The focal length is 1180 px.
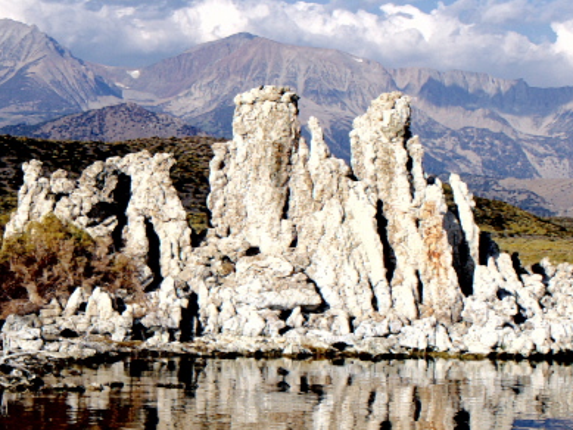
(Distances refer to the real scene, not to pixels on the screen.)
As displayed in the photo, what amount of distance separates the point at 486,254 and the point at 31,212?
30.6 metres

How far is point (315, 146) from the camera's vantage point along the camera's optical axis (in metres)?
76.8

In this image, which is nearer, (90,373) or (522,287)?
(90,373)

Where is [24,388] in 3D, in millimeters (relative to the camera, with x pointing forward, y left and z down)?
(55085, 11861, 7886)

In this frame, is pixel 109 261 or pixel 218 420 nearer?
pixel 218 420

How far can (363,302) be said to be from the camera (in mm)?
70387

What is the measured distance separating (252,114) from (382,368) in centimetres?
2345

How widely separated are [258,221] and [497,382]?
77.9 feet

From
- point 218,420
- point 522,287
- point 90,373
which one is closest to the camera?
point 218,420

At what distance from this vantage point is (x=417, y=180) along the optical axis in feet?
249

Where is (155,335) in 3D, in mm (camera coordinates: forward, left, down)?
(68061, 7397, 6828)

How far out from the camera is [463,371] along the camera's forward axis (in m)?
62.2

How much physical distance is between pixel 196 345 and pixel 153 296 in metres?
6.79

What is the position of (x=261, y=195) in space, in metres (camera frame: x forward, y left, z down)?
(77.66, 1.61, -1.29)

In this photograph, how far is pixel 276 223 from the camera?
76.8 m

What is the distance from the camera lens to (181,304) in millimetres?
69837

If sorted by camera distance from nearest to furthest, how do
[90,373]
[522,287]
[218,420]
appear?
[218,420] → [90,373] → [522,287]

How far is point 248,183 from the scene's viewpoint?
78.5 metres

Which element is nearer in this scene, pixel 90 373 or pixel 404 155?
pixel 90 373

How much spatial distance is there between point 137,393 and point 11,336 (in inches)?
512

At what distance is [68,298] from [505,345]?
26.5 metres

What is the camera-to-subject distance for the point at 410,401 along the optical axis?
5305cm

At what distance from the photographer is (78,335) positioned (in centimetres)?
6831
